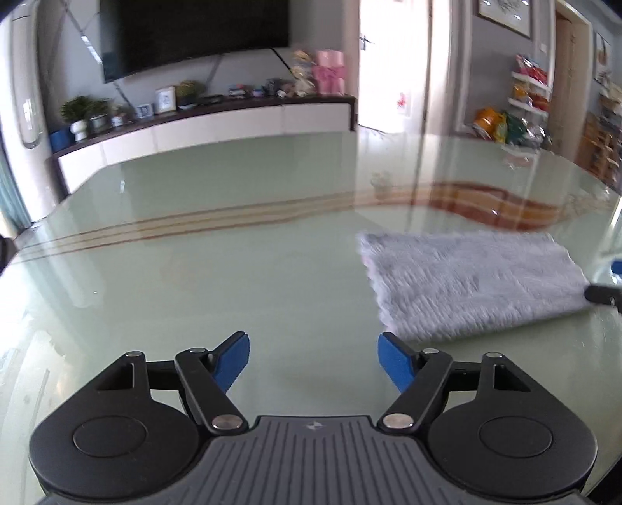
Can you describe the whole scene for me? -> A black gripper with blue-tipped fingers reaches over a glossy, pale green table with a fluffy grey cloth lying on it. Behind the table, a TV hangs above a long curved cabinet with plants and ornaments on top. To the right are an open doorway and a small white rack holding colourful packets.
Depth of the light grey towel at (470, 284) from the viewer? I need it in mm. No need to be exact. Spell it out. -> One hundred ninety-eight millimetres.
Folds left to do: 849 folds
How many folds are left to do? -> There are 849 folds left to do.
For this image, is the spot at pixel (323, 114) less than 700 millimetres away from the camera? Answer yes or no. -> No.
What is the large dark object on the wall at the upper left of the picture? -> A TV
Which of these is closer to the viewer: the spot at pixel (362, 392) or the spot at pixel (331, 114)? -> The spot at pixel (362, 392).
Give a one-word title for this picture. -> Tabletop
